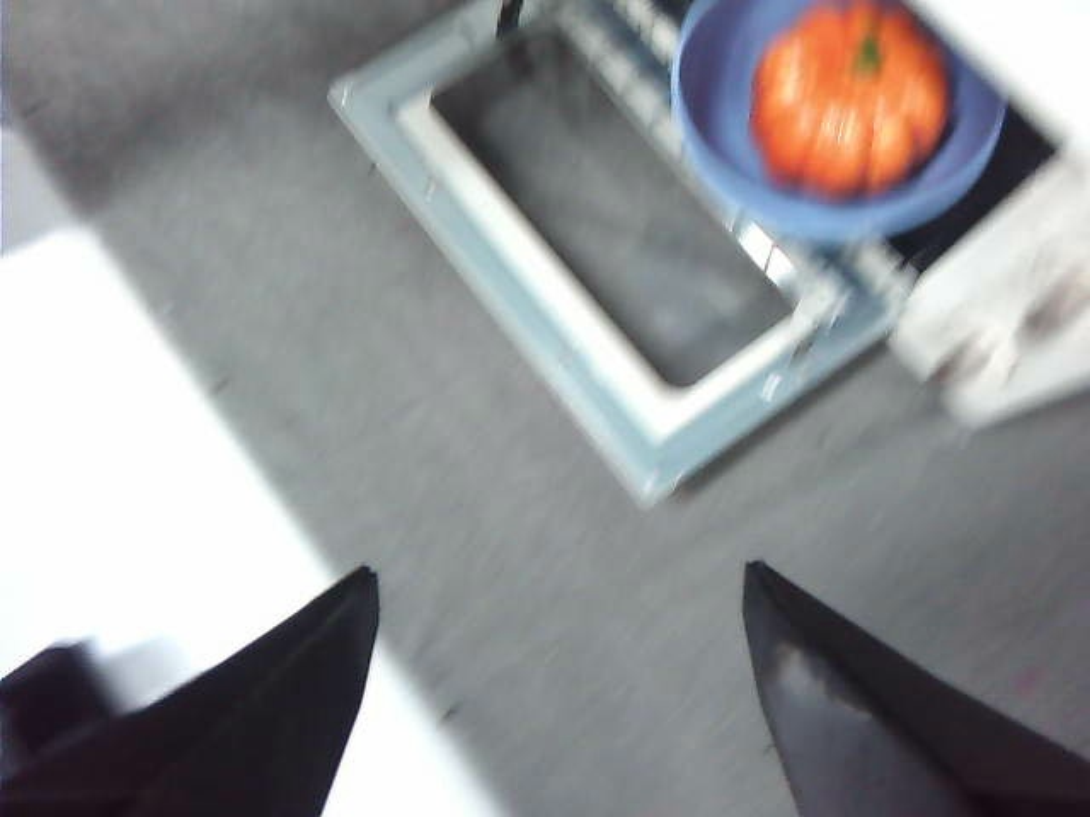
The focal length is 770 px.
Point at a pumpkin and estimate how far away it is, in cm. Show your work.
Pixel: (849, 114)
Opposite edges: (753, 99), (947, 99)
Size in the image = 947 - 753 = 194 px
Actual size ~ 7.8 cm
Depth = focal length * actual size / size in the image = 770 * 7.8 / 194 = 31.0 cm
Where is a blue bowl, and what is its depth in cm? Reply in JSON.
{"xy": [728, 34], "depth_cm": 34.9}
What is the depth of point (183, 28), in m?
0.48
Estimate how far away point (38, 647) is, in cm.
39.8
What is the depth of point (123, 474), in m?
0.42
